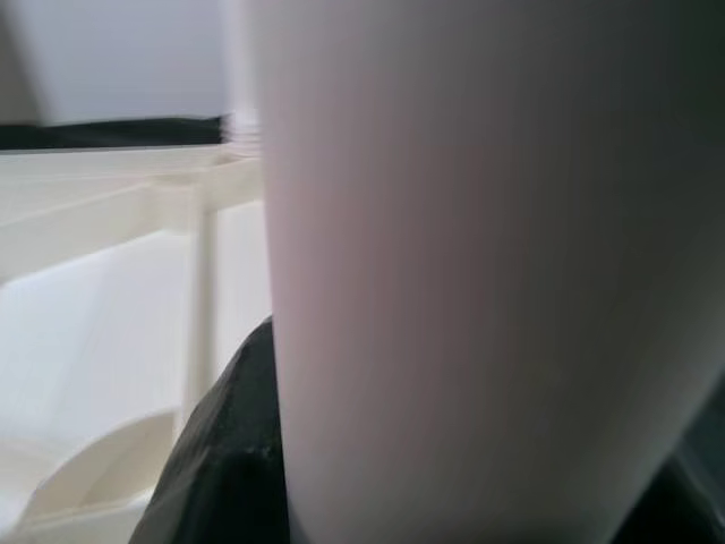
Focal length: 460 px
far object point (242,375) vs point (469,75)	point (242,375)
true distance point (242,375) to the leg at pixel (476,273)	4 centimetres
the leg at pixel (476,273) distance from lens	5 centimetres
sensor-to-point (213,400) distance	7 centimetres
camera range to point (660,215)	5 centimetres
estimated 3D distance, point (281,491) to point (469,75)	5 centimetres
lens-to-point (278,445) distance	6 centimetres
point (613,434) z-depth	6 centimetres
